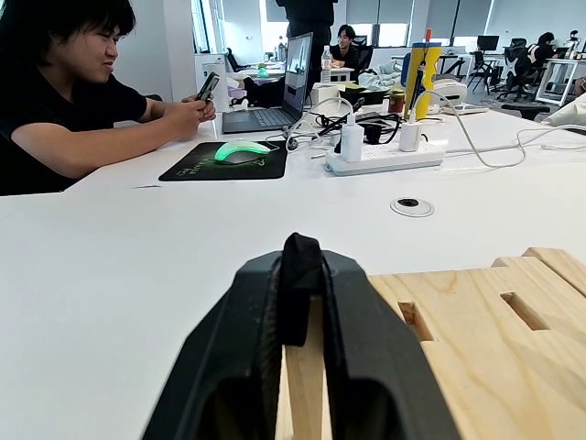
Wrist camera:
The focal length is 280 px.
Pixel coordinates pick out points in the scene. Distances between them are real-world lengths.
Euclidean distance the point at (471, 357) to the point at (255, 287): 16.9 cm
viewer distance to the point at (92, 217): 39.7 cm
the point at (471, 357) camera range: 17.6 cm
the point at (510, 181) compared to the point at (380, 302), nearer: The point at (380, 302)
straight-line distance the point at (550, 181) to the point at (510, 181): 6.5 cm
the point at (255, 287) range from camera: 7.4 cm
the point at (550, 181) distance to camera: 45.4 cm
